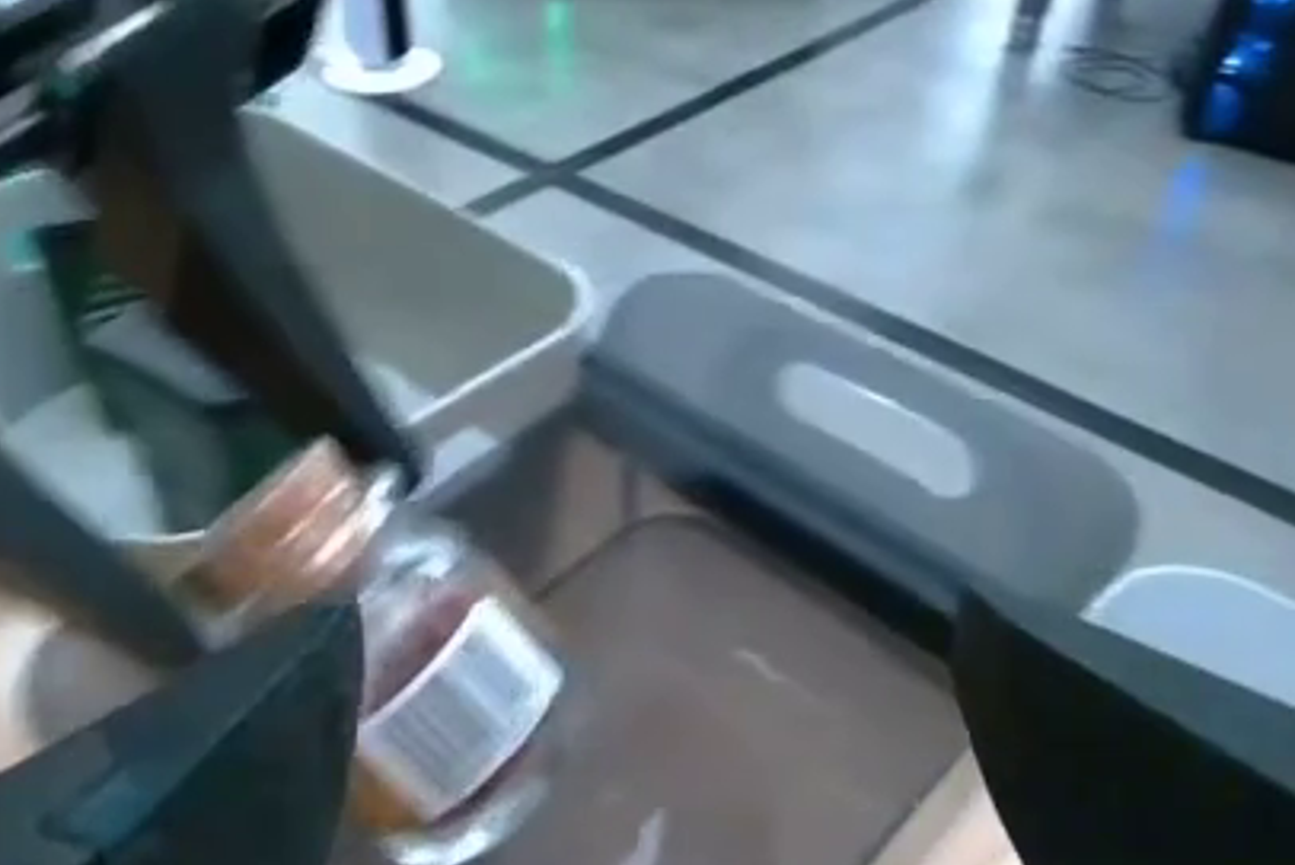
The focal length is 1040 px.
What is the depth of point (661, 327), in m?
0.29
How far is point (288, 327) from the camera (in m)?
0.16
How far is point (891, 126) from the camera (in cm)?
241.8
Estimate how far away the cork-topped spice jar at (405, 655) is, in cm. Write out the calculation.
Physical size ≈ 6.2 cm
Opposite edges: (284, 468), (514, 824)
Size in pixels = √((514 - 284)² + (824 - 468)²) = 424 px
Depth = focal length · physical size / size in pixels = 1040 · 6.2 / 424 = 15.2 cm
